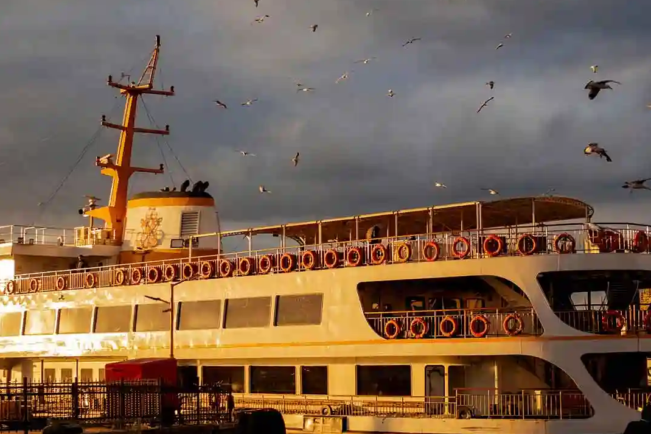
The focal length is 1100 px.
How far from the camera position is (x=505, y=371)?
3184 cm

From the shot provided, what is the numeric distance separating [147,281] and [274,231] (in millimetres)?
5758

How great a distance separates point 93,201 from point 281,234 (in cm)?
1981

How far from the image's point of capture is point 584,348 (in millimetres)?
29230

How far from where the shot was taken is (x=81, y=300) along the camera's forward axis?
44.0 m

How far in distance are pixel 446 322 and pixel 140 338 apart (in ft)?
47.6

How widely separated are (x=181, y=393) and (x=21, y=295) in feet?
48.4

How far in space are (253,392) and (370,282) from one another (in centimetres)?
701

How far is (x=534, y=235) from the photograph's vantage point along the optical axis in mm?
30220

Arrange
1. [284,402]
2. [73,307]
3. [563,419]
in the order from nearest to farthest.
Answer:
[563,419]
[284,402]
[73,307]

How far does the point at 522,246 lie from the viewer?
99.5 feet

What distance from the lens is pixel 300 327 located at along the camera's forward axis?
118 ft

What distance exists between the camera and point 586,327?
29.7m

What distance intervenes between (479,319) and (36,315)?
22.1m

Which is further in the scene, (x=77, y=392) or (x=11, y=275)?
(x=11, y=275)

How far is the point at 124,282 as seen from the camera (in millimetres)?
42713

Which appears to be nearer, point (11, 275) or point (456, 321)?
point (456, 321)

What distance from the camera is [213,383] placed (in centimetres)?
3831

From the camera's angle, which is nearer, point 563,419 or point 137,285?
point 563,419

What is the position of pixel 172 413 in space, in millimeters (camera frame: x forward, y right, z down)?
(32034, -4355, 5617)

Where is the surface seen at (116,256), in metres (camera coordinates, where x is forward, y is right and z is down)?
(50.08, -9.27, 1.77)

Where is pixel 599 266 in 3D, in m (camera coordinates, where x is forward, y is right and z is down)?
(29.53, 7.44, 1.36)

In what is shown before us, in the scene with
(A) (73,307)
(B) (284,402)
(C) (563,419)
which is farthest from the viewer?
(A) (73,307)
